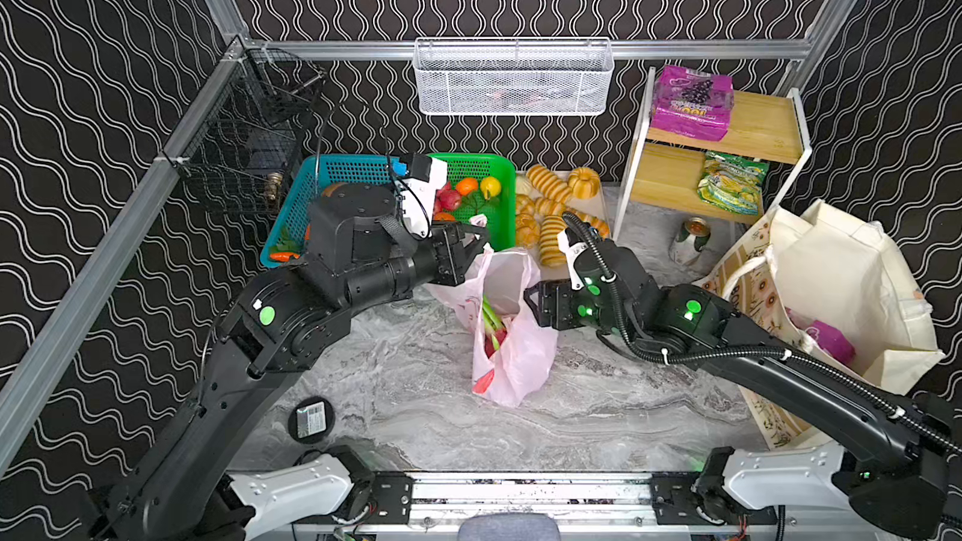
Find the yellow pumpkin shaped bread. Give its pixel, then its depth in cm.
(584, 183), 118.1 cm
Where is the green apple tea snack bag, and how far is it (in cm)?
(733, 183), 97.4 cm
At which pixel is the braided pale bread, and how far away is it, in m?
(526, 206), 1.131 m
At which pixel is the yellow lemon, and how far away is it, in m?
(490, 186), 1.159 m
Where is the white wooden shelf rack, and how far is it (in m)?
(769, 128), 0.871 m
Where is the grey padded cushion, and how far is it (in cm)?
(482, 535), 70.3 cm
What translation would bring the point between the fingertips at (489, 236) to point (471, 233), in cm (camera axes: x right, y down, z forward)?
-2.1, -0.5, -3.2
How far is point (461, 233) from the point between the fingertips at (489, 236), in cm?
9.3
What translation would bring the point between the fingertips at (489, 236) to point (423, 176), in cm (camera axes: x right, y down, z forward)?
-7.2, -6.8, -7.2
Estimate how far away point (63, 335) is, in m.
0.526
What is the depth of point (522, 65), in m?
0.604
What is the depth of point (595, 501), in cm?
77.3
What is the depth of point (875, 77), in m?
0.796
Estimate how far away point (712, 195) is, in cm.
96.9
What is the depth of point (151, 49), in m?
0.712
